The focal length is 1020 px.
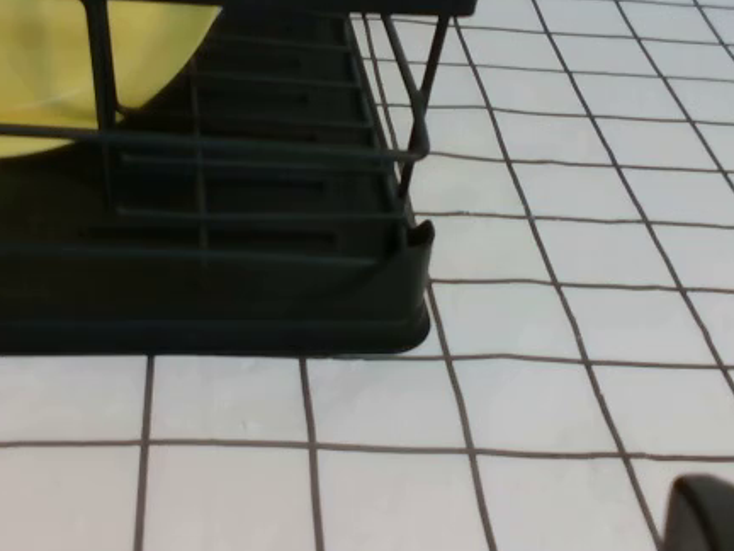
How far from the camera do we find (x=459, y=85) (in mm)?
472

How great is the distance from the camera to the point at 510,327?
13.89 inches

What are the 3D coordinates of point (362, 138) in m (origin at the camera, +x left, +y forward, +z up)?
(0.002, 0.396, 0.053)

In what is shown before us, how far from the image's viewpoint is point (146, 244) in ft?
1.083

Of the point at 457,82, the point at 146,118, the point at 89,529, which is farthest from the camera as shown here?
the point at 457,82

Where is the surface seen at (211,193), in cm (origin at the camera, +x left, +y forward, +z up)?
(5.4, 35.6, 2.9)

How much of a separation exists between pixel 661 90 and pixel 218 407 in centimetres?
29.7

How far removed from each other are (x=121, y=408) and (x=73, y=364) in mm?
22

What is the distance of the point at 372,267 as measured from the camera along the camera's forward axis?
1.096 ft

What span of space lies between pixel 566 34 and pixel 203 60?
0.668ft

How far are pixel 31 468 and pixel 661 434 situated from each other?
0.191 metres

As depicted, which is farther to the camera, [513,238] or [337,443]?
[513,238]

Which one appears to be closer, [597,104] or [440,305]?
[440,305]

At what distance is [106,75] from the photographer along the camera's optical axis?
12.10 inches

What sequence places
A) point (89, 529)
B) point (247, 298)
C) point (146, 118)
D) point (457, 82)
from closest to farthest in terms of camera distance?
point (89, 529), point (247, 298), point (146, 118), point (457, 82)

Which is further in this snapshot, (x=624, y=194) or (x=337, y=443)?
(x=624, y=194)

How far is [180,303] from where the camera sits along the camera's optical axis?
0.316 m

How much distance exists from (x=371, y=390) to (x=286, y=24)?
0.200 metres

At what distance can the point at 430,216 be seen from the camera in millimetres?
394

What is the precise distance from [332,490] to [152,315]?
0.077 meters

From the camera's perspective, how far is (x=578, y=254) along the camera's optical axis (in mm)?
391

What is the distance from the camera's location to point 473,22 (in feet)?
1.717

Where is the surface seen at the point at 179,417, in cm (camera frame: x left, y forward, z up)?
(5.5, 29.8, -4.2)
